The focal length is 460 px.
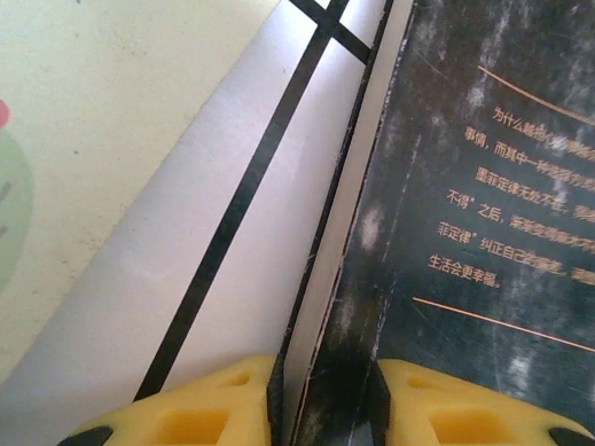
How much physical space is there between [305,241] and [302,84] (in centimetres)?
3.3

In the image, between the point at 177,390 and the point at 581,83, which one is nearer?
the point at 177,390

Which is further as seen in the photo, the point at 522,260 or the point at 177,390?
the point at 522,260

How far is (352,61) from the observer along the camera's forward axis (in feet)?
0.327

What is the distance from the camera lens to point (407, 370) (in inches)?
3.24

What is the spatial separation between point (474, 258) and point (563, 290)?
0.085ft

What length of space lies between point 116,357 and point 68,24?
5.4cm

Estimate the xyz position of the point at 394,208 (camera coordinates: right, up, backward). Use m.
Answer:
(0.020, 0.003, -0.090)

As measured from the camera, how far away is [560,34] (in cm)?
10.5

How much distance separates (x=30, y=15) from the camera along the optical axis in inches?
2.30

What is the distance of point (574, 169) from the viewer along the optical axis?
106mm

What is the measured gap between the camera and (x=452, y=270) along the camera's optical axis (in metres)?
0.096

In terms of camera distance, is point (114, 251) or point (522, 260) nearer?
point (114, 251)

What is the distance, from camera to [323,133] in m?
0.098

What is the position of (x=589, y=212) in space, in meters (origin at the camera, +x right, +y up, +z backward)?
(0.072, 0.003, -0.106)

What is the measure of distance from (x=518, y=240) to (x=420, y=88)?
0.139 ft

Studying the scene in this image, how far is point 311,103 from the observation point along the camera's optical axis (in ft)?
0.315

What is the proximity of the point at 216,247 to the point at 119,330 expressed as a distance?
0.022 metres

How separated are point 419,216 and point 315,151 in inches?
1.01

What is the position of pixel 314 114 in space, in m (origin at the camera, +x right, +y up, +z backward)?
(0.004, 0.023, -0.097)

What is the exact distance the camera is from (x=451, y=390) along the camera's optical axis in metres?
0.074
